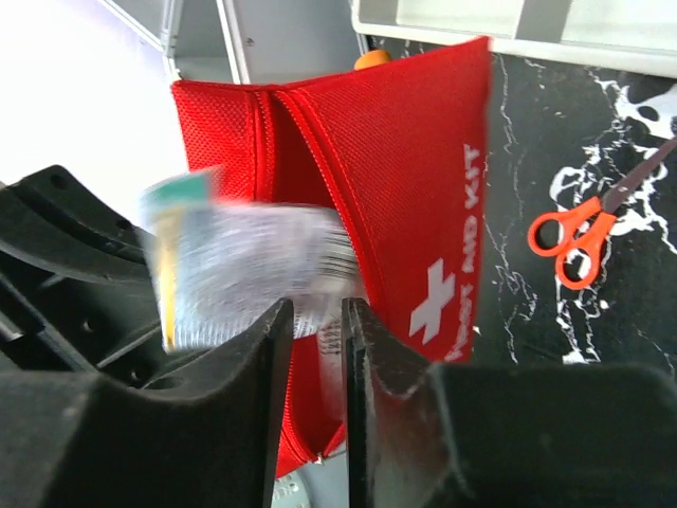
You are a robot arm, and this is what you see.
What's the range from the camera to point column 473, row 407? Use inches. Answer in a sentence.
The depth of point column 473, row 407 is 1.2 inches.
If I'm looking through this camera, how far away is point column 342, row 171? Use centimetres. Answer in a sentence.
Relative to the camera, point column 342, row 171 sits at a depth of 13.1 centimetres.
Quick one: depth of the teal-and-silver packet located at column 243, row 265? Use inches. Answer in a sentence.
In this image, the depth of the teal-and-silver packet located at column 243, row 265 is roughly 5.4 inches.
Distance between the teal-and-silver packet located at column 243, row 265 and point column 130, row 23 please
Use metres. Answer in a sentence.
The direct distance between the teal-and-silver packet located at column 243, row 265 and point column 130, row 23 works out to 0.510 metres.
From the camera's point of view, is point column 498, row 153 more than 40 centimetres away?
no
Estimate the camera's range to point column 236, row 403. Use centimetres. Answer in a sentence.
Point column 236, row 403 appears at a camera distance of 7.1 centimetres.
